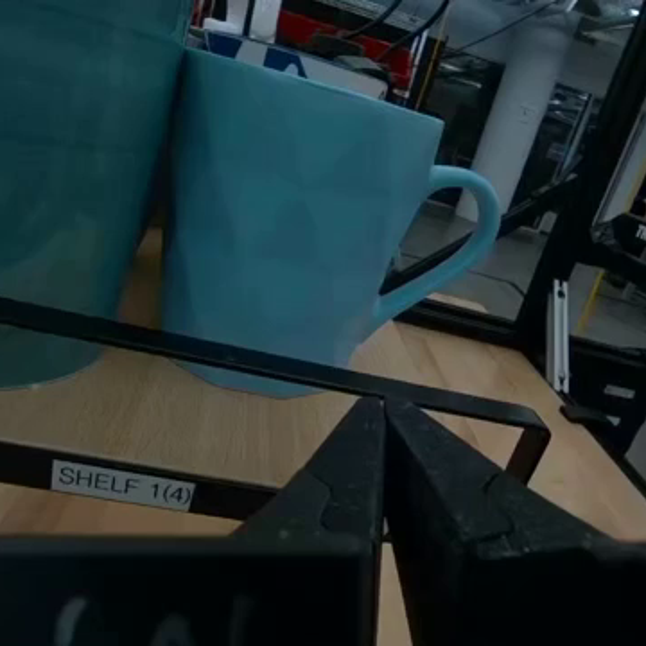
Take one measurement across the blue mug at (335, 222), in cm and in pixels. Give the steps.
Actual span ≈ 11.3 cm
Opposite edges: (175, 189), (484, 253)
Span in the image = sqrt((484 - 175)^2 + (253 - 189)^2) = 316 px
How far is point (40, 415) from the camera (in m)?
0.15
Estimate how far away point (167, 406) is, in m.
0.17
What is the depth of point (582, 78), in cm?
499.1
